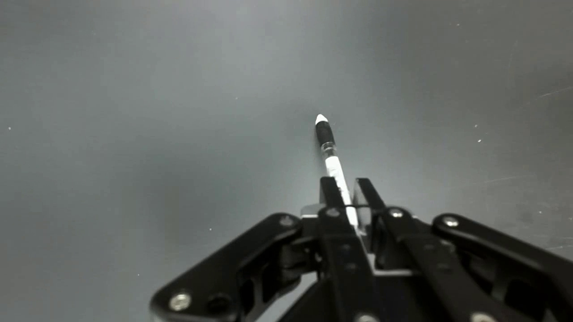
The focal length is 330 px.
- the spot at pixel (66, 302) z distance from camera: 0.288 m.
- the spot at pixel (222, 148) distance from lens: 0.279 m.
- distance camera to the spot at pixel (88, 46): 0.264 m.
- closer one (the spot at pixel (355, 106), the spot at pixel (412, 292)): The spot at pixel (412, 292).
- line length the spot at pixel (88, 46) to the spot at pixel (412, 292): 0.291 m.
